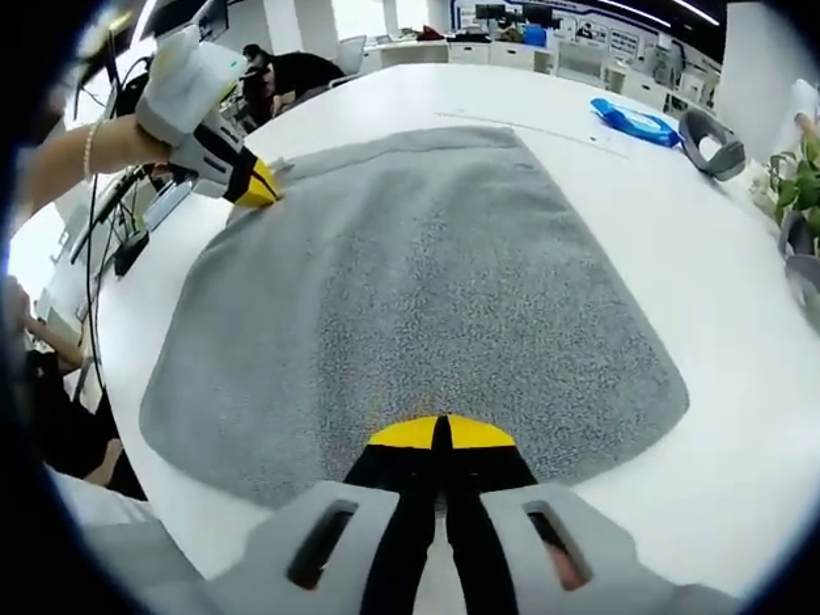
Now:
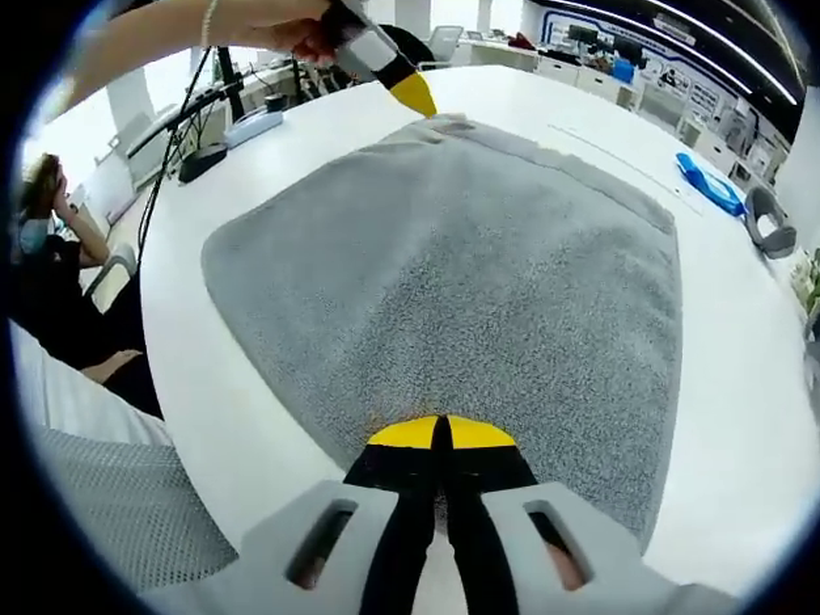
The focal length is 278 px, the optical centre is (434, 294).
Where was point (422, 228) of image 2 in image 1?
[283, 280]
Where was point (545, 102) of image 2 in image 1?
[437, 91]
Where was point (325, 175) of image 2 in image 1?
[214, 245]
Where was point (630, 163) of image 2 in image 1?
[529, 125]
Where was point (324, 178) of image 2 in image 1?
[213, 250]
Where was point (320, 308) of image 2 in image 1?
[215, 380]
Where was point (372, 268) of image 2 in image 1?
[245, 333]
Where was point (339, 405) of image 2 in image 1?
[240, 462]
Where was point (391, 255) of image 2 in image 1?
[258, 316]
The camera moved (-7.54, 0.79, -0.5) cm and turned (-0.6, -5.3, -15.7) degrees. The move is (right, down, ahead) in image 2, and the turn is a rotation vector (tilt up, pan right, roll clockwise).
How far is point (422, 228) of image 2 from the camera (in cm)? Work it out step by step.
Match in image 1: (283, 280)
Lens distortion: too large to triangulate
Depth by eye ≈ 19.1 cm
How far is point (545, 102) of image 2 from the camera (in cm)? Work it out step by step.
Match in image 1: (437, 91)
Lens distortion: too large to triangulate
Depth by eye ≈ 44.8 cm
